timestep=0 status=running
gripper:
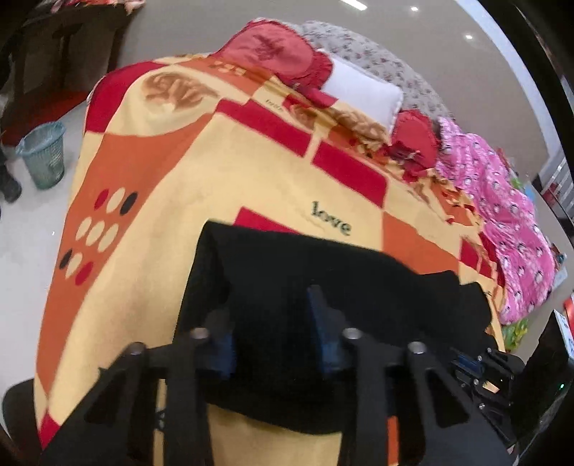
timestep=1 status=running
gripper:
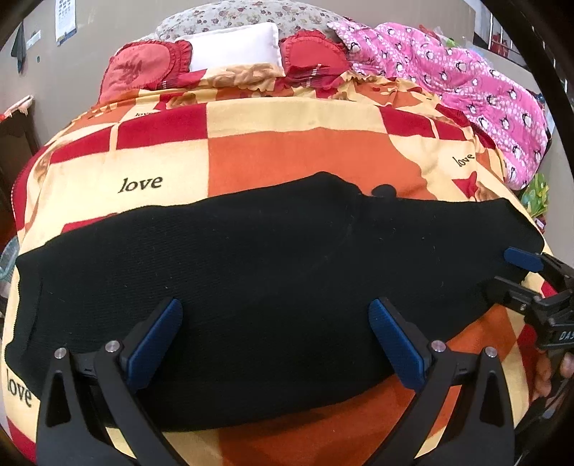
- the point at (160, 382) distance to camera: 8.2 cm.
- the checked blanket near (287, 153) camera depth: 22.3 cm.
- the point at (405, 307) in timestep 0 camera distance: 17.0 cm.
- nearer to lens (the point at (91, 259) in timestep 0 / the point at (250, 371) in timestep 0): The point at (250, 371) in timestep 0.
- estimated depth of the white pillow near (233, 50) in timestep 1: 54.4 cm.
